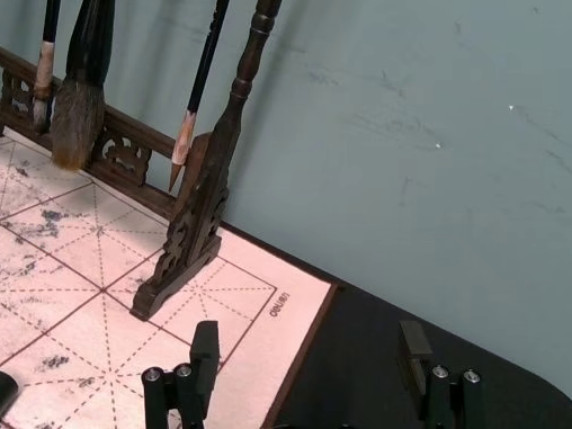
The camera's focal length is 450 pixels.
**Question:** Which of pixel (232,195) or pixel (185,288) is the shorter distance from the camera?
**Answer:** pixel (185,288)

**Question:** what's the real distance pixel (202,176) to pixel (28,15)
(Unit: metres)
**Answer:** 0.293

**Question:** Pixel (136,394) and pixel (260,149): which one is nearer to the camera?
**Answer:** pixel (136,394)

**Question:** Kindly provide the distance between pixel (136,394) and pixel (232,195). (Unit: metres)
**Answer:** 0.217

